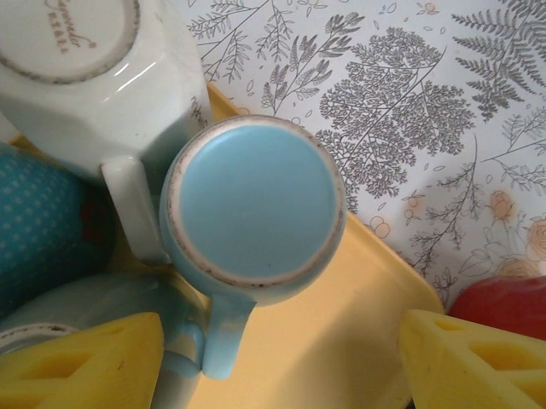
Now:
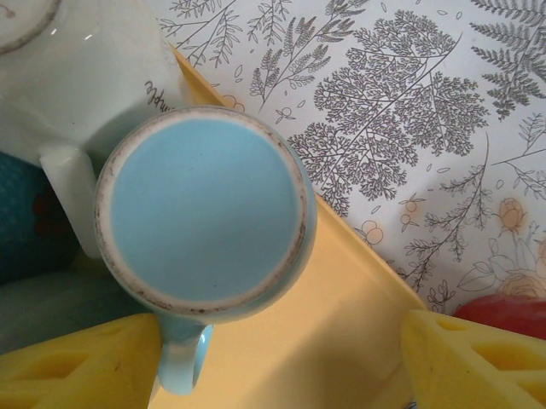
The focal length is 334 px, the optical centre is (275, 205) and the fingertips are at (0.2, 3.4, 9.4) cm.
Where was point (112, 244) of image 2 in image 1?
[182, 231]
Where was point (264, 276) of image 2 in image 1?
[310, 255]
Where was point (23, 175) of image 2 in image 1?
[70, 187]
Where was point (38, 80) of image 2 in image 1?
[115, 98]
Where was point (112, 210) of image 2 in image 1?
[181, 202]
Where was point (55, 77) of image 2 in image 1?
[128, 95]
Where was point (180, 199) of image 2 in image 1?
[237, 192]
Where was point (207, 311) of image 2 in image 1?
[266, 286]
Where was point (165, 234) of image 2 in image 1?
[225, 222]
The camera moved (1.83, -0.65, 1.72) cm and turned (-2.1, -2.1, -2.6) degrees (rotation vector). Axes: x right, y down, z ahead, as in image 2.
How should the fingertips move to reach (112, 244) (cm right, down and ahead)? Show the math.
Same point in image 1: (182, 231)
Lens distortion: small
Without the rotation = (182, 231) rotated by (2.1, 2.1, 2.6) degrees = (194, 215)
Parallax in x = 194 − 112 = 82 px
Pixels from centre = 194 − 275 = -81 px
Depth = (focal length × move right − pixels from centre × move ahead) ÷ parallax = (334 × 1.83 − (-81) × 1.72) ÷ 82 = (611.22 − (-139.32)) ÷ 82 = 750.54 ÷ 82 = 9.2 cm
Right of the camera = (x − centre x) × depth ÷ focal length = (112 − 275) × 9.2 ÷ 334 = -4.5 cm
Down from the camera = (y − centre y) × depth ÷ focal length = (244 − 205) × 9.2 ÷ 334 = 1.1 cm
From the fingertips = (right, down, depth) − fingertips = (-4.5, 1.1, 9.2) − (0.2, 3.4, 9.4) = (-4.7, -2.3, -0.2) cm
If I closed now, would that point be between the fingertips? no
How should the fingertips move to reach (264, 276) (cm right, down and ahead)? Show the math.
Same point in image 1: (310, 255)
Lens distortion: small
Without the rotation = (310, 255) rotated by (2.1, 2.1, 2.6) degrees = (320, 245)
Parallax in x = 320 − 264 = 56 px
Pixels from centre = 320 − 275 = 45 px
Depth = (focal length × move right − pixels from centre × move ahead) ÷ parallax = (334 × 1.83 − 45 × 1.72) ÷ 56 = (611.22 − 77.4) ÷ 56 = 533.82 ÷ 56 = 9.5 cm
Right of the camera = (x − centre x) × depth ÷ focal length = (264 − 275) × 9.5 ÷ 334 = -0.3 cm
Down from the camera = (y − centre y) × depth ÷ focal length = (276 − 205) × 9.5 ÷ 334 = 2.0 cm
From the fingertips = (right, down, depth) − fingertips = (-0.3, 2.0, 9.5) − (0.2, 3.4, 9.4) = (-0.5, -1.4, 0.1) cm
If I closed now, would that point be between the fingertips? maybe
